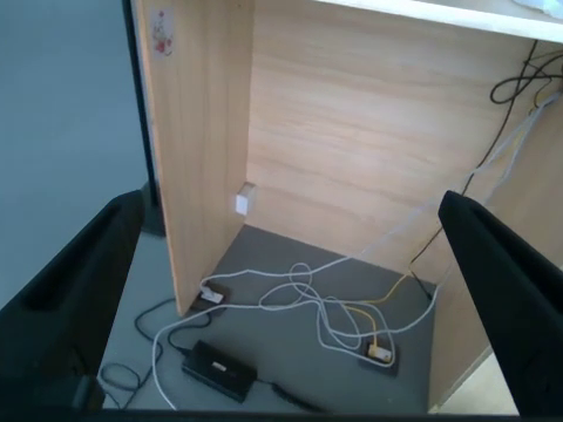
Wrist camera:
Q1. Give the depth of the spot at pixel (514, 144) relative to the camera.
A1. The spot at pixel (514, 144) sits about 105.6 centimetres away.

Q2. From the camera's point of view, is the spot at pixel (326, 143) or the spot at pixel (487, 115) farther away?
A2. The spot at pixel (326, 143) is further away.

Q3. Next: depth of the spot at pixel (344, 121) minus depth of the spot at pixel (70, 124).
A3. I'd say -88.6 centimetres.

